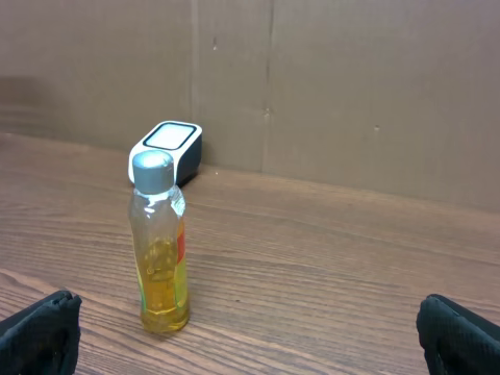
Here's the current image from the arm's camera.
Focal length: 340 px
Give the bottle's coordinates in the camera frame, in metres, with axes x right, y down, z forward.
[-0.077, 0.016, 0.263]
